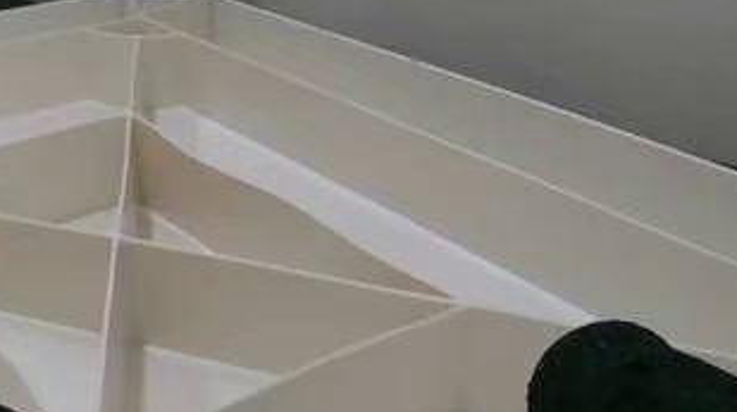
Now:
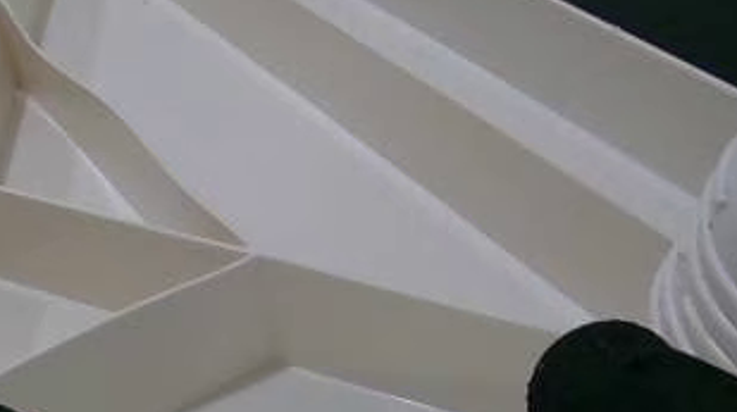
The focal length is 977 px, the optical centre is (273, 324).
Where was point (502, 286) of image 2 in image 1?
hidden
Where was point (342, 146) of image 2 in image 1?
[451, 254]
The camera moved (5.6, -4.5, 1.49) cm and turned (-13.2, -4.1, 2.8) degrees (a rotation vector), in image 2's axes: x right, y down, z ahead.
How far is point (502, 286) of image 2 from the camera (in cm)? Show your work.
Same point in image 1: hidden, so can't triangulate
Depth ≈ 23.5 cm
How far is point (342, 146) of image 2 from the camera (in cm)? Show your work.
Same point in image 1: (451, 254)
Lens distortion: small
Corrected for the turn = (451, 254) rotated by (13.2, 4.1, -2.8) degrees = (525, 5)
Shift in x = 525 - 342 = 183 px
Pixels from centre = 525 - 273 = 252 px
Depth = (focal length * move right - pixels from centre * move ahead) / shift = (977 * 5.6 - 252 * 1.49) / 183 = (5471.2 - 375.48) / 183 = 5095.72 / 183 = 27.8 cm
